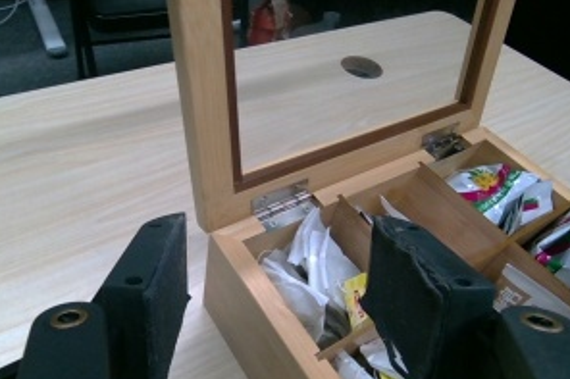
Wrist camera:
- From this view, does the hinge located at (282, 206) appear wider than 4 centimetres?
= No.
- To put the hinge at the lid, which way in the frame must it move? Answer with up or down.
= up
